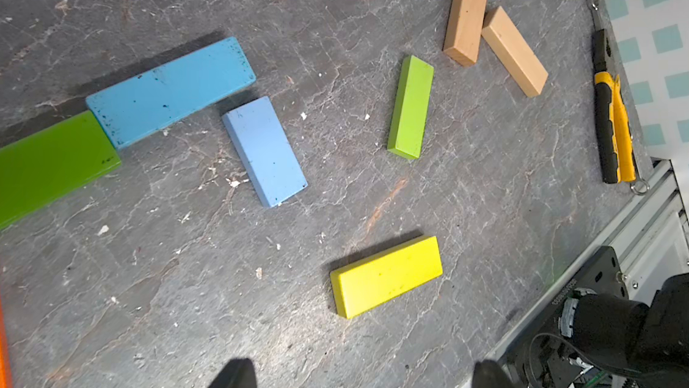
the yellow painted block seen at [377, 278] real width - 3.2 centimetres
greater camera distance (the green block seen at [27, 173], the yellow painted block seen at [377, 278]) - the yellow painted block
